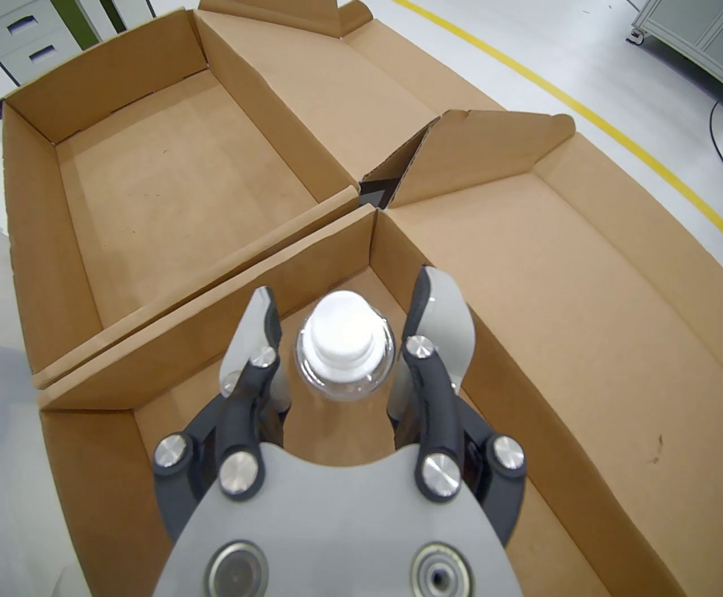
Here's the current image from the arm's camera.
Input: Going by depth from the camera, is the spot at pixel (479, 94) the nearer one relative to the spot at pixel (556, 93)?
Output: Yes.
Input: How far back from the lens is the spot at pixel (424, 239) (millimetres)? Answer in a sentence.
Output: The spot at pixel (424, 239) appears at a camera distance of 154 mm.
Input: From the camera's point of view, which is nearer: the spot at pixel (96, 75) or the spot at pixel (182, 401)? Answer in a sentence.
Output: Of the two, the spot at pixel (96, 75) and the spot at pixel (182, 401), the one nearest the camera is the spot at pixel (182, 401).
